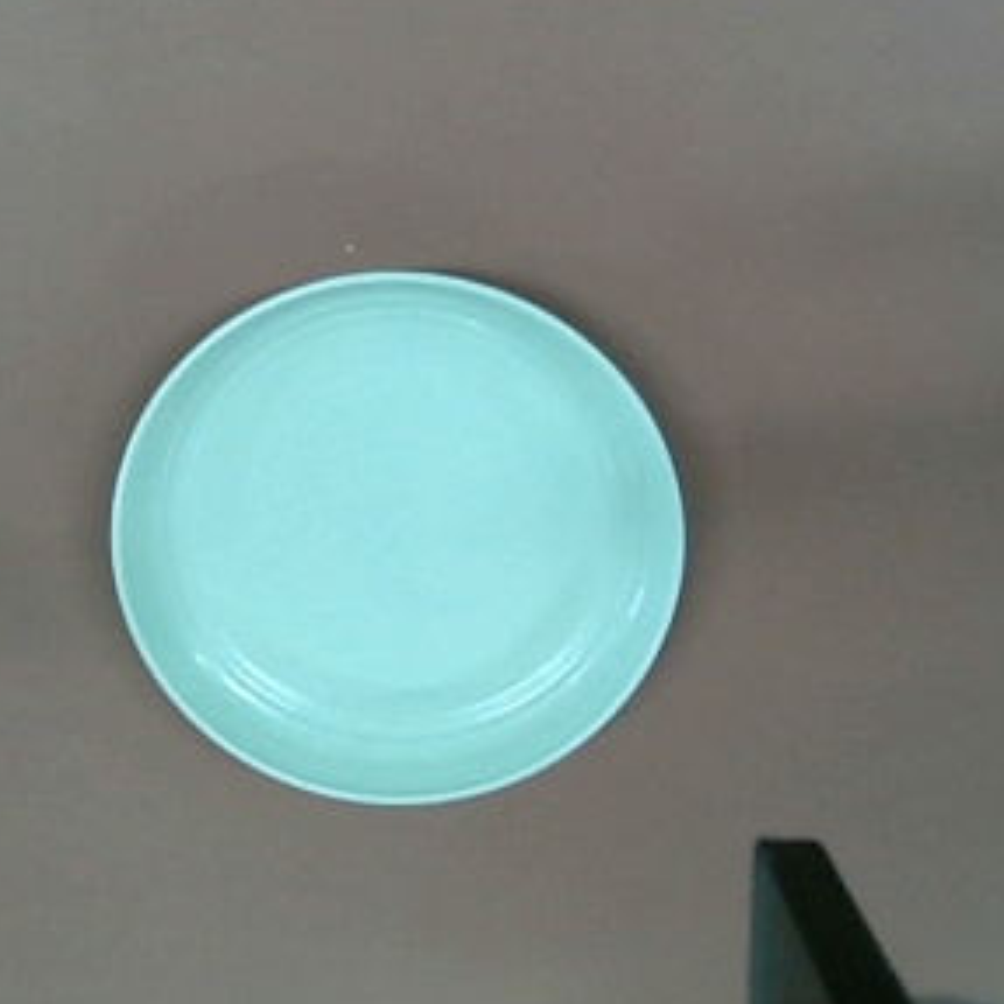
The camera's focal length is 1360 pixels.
I want to know how far the blue plate is from the camera.
(A) 0.898 metres
(B) 0.487 metres
B
will need to grip the blue plate, how wide is it
(A) 0.112 metres
(B) 0.198 metres
B
